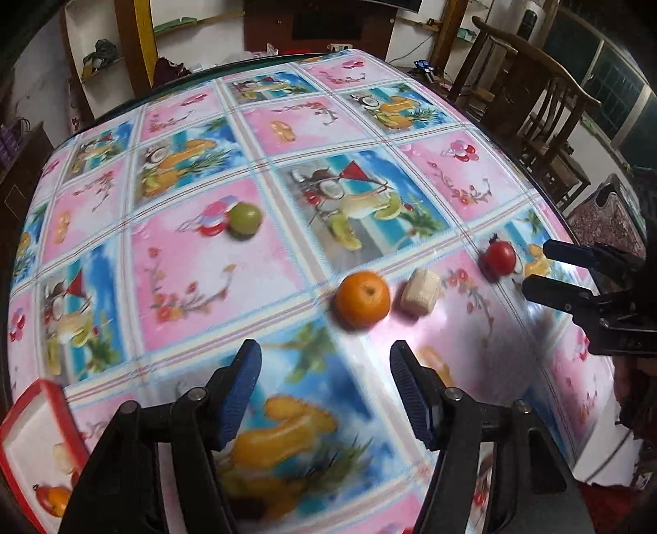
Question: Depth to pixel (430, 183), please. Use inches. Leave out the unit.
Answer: 9.5

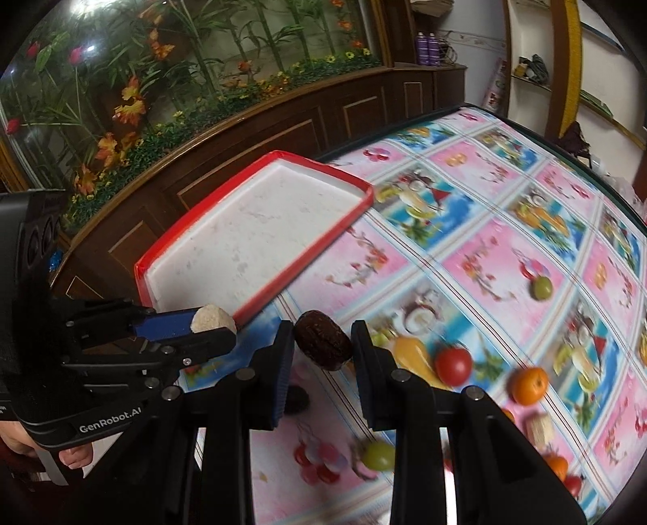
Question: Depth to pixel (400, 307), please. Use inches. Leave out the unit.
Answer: 8.9

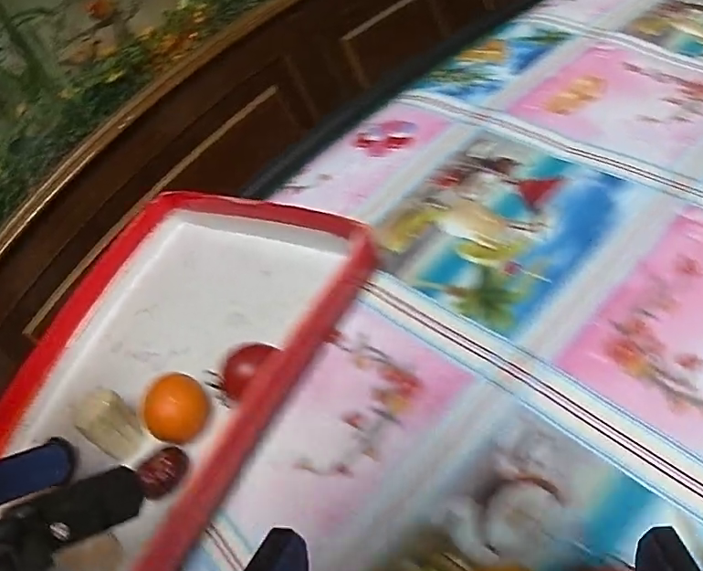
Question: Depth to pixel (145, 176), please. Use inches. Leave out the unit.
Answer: 39.8

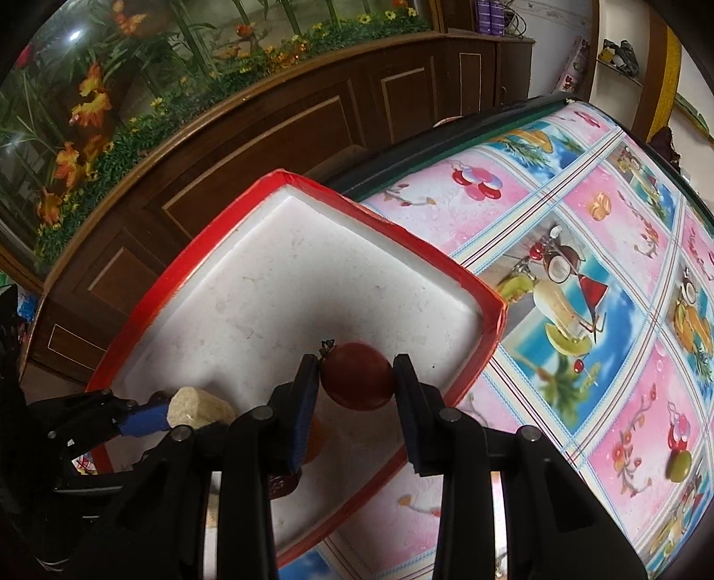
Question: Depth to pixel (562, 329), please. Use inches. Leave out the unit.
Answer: 5.7

